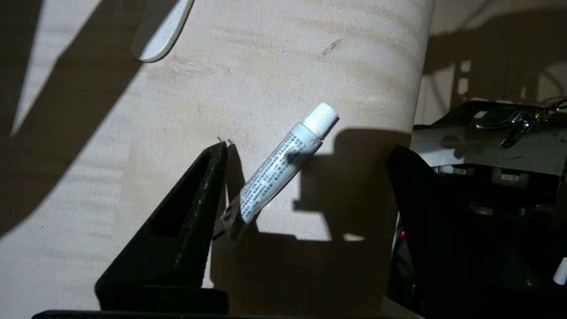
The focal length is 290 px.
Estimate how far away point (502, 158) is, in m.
0.56
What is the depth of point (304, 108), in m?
0.13
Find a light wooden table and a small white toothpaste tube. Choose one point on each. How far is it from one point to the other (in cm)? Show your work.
Light wooden table: at (310, 58), depth: about 12.7 cm
Small white toothpaste tube: at (283, 168), depth: about 11.6 cm
Difference across the image: about 5.0 cm
Depth difference = 12.7 - 11.6 = 1.1 cm
Straight-line distance = sqrt(difference across the image^2 + depth difference^2) = sqrt(5.0^2 + 1.1^2) = 5.1 cm
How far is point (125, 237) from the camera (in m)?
0.14
